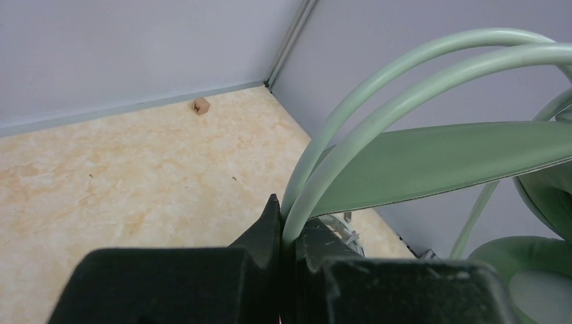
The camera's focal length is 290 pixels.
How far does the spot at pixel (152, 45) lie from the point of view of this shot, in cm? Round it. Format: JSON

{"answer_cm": 60}

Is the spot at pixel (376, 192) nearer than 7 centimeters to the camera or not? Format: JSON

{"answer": false}

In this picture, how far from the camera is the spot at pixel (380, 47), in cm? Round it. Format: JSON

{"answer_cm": 73}

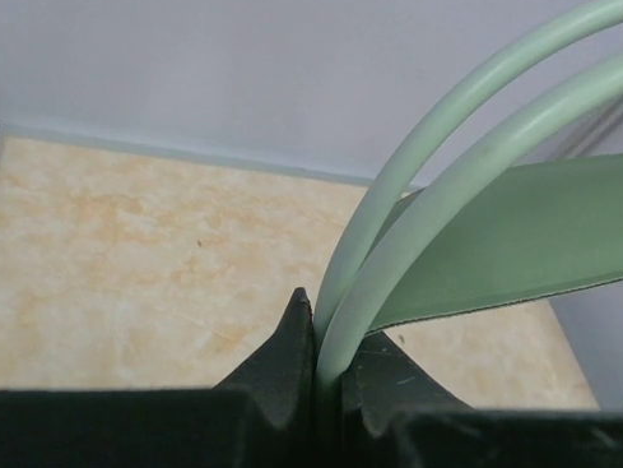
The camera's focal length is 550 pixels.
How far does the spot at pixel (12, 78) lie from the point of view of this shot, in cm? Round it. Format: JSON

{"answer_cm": 61}

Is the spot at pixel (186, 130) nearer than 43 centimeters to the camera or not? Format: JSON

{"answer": false}

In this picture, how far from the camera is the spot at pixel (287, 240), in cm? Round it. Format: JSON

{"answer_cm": 72}

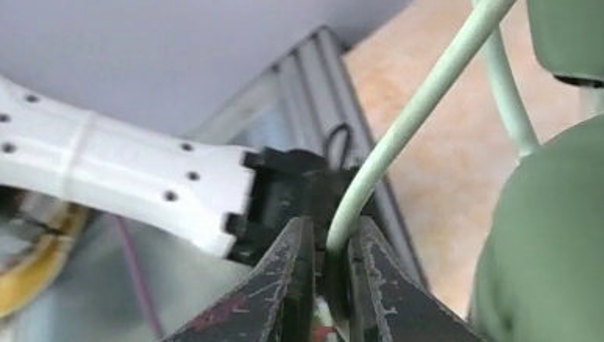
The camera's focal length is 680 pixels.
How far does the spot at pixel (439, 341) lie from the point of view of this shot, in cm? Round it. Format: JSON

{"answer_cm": 8}

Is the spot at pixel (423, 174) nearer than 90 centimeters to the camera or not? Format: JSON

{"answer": true}

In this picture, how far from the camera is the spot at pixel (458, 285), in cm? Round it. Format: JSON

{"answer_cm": 50}

